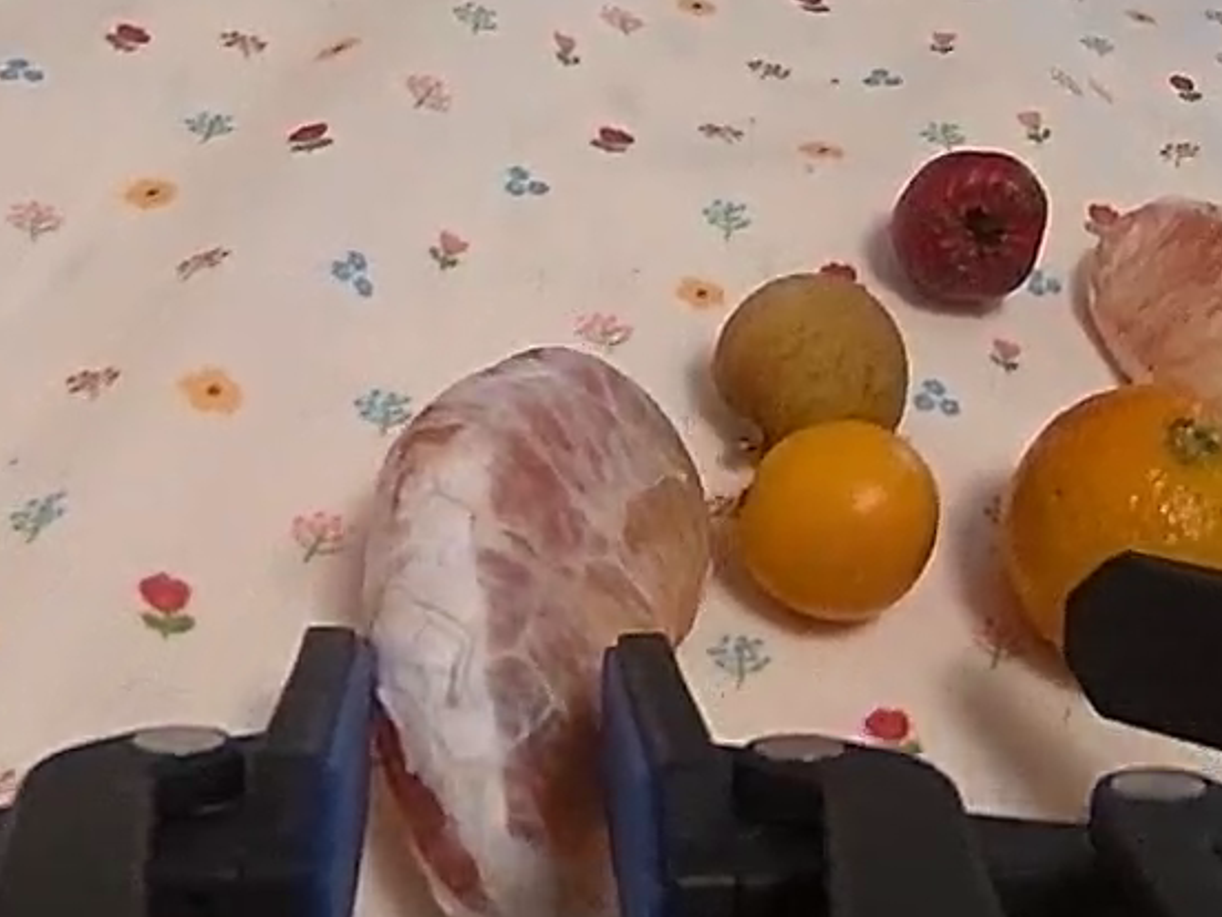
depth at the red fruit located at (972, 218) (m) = 0.250
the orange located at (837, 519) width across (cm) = 2.3
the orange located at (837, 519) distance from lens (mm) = 191
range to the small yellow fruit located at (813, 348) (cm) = 21.3
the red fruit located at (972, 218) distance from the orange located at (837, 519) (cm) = 7.9
